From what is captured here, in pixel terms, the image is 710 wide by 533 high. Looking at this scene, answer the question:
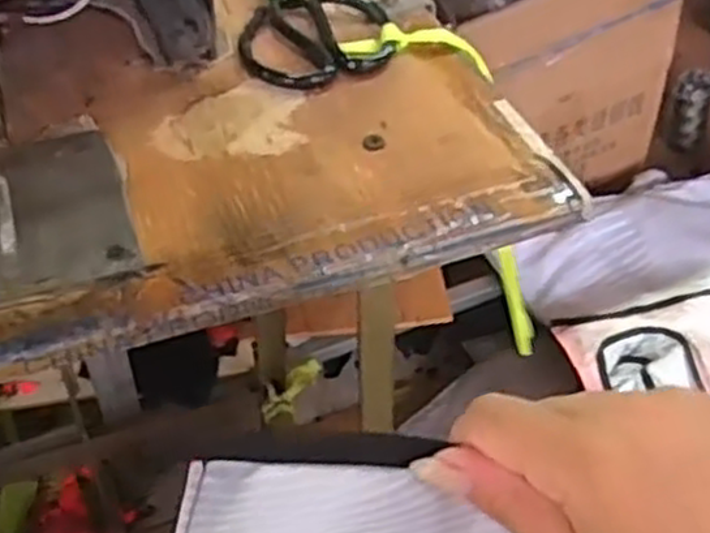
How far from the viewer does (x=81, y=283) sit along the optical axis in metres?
0.482

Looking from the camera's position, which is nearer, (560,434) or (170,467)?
(560,434)

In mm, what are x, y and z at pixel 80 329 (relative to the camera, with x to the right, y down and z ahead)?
(-138, 32, 462)

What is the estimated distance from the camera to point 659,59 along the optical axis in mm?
1281

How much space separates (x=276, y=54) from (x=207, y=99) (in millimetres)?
63

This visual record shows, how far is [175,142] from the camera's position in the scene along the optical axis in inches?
22.57

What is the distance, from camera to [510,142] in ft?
1.885

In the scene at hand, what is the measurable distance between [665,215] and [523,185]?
2.659ft

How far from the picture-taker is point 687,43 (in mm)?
1638

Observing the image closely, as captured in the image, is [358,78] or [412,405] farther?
[412,405]

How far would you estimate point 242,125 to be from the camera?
23.17 inches

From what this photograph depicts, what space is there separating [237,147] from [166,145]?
44mm

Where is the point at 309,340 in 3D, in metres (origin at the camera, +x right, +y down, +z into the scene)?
(-0.060, 0.097, 1.209)

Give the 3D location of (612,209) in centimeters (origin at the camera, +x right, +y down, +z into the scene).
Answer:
(35.1, -7.7, 130.5)

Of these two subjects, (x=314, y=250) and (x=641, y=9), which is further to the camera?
(x=641, y=9)

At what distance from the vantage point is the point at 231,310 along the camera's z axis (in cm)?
48.2

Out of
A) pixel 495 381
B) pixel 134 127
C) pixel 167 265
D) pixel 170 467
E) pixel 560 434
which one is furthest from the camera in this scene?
pixel 495 381

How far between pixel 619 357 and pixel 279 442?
0.422m

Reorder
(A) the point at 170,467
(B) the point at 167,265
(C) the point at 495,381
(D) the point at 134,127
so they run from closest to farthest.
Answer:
(B) the point at 167,265 → (D) the point at 134,127 → (A) the point at 170,467 → (C) the point at 495,381

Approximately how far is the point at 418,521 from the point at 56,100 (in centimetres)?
41.6

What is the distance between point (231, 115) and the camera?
1.956 feet

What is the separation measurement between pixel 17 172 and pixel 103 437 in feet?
2.121

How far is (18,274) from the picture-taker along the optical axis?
1.587 feet
